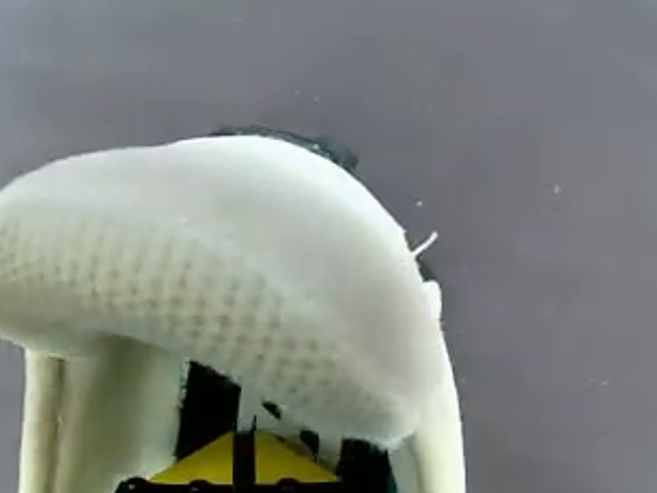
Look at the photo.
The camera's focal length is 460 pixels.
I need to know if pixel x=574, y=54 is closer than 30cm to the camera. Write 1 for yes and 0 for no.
1
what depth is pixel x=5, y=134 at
The range from the camera to pixel x=5, y=134 is 15.5cm.
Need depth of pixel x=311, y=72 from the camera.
Relative to the camera, pixel x=311, y=72 sits at a depth of 15.9cm.
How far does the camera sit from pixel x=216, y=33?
The estimated depth of pixel x=216, y=33 from the camera is 16.1cm.
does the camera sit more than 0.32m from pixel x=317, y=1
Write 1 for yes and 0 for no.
0
